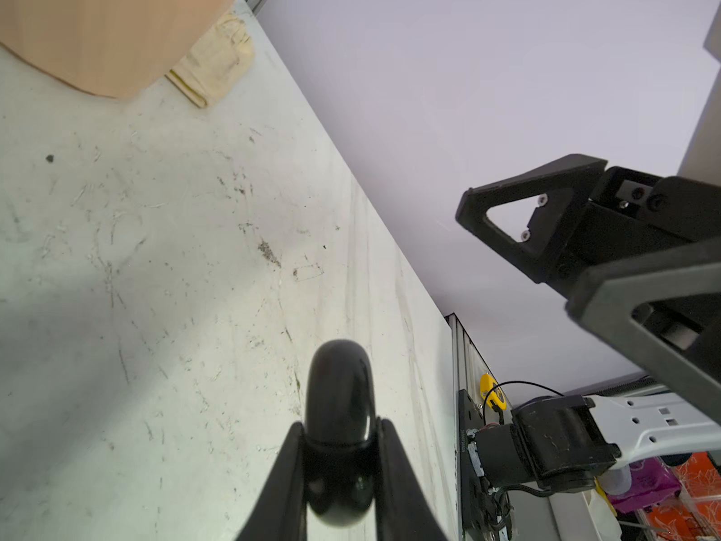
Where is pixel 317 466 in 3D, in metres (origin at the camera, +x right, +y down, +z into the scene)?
(-0.011, 0.046, 0.077)

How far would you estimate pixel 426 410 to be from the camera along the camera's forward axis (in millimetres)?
388

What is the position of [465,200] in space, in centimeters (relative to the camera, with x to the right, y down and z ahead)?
(5.1, -3.2, 15.1)

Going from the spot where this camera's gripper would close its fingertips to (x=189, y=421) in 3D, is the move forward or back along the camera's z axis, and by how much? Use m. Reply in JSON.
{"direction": "forward", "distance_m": 0.063}

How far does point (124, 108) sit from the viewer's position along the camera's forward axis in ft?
0.683

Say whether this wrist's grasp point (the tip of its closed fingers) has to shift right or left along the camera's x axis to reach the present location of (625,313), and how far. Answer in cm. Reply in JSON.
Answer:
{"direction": "right", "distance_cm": 8.4}

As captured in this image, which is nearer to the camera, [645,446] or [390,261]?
[645,446]

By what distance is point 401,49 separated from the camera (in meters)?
0.542

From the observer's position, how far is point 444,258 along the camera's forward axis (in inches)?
26.28

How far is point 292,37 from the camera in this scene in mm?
574

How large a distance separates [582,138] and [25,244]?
0.690m

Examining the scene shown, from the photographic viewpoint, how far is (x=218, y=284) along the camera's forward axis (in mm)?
211

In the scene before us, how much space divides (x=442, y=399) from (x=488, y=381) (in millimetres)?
193

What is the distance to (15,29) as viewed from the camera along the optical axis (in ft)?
0.486

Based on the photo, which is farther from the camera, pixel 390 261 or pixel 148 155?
pixel 390 261

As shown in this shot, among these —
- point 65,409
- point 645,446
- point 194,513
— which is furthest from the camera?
point 645,446

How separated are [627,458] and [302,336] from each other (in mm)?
360

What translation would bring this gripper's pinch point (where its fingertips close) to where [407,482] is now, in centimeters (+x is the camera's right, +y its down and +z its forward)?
(1.7, -0.5, -2.4)

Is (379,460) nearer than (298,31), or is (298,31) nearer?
(379,460)

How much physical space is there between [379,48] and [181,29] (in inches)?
18.30

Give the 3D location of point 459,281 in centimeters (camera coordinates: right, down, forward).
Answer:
(21.4, 2.3, 68.0)

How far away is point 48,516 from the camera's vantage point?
0.344ft

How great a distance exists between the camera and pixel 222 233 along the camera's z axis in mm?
235

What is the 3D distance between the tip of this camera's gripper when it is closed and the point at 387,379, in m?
0.258

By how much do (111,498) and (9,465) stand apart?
0.037 metres

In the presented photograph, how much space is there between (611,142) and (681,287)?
1.891 ft

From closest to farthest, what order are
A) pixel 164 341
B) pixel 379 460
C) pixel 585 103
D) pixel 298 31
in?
1. pixel 379 460
2. pixel 164 341
3. pixel 585 103
4. pixel 298 31
